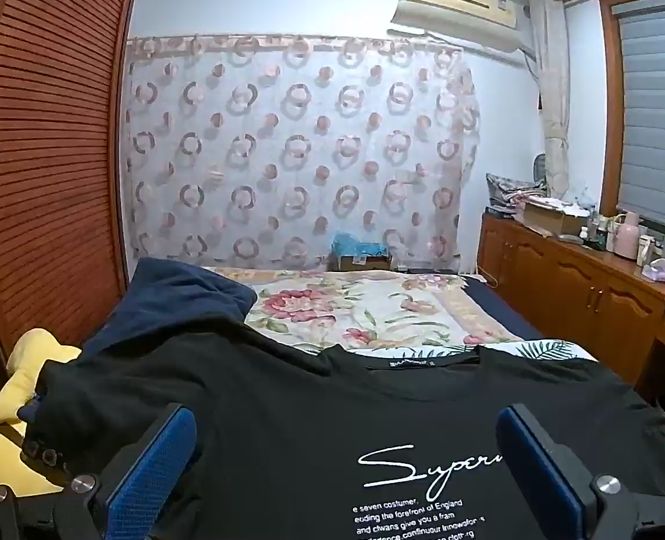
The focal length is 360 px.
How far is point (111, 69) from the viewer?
955 mm

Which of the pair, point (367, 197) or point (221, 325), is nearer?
point (221, 325)

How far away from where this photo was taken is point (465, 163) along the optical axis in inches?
88.16

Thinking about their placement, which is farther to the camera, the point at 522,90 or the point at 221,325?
the point at 522,90

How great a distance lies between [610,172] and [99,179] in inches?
98.48

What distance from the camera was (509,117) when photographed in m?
2.184

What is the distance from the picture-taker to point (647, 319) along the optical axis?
3.356 feet

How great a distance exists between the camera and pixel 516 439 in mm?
85

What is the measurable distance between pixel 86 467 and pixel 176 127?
215.2cm

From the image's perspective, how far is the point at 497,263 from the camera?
2.231m

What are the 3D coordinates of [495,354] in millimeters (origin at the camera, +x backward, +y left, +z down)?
(-459, -229, 115)

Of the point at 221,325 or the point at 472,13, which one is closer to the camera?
the point at 221,325

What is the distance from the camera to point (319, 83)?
1990 mm

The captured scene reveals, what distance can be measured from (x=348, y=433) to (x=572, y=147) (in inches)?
95.31

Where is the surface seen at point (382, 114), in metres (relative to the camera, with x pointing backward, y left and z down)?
(-2.099, -0.303, -0.985)

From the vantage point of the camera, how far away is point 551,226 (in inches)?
68.92

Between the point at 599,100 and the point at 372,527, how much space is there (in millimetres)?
2460

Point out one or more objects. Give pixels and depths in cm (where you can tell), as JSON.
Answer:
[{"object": "yellow plush toy", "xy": [10, 418]}, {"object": "floral blanket", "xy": [371, 307], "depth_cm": 131.2}, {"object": "louvred wooden wardrobe", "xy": [34, 162]}, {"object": "navy garment", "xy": [179, 296], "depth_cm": 39.2}]
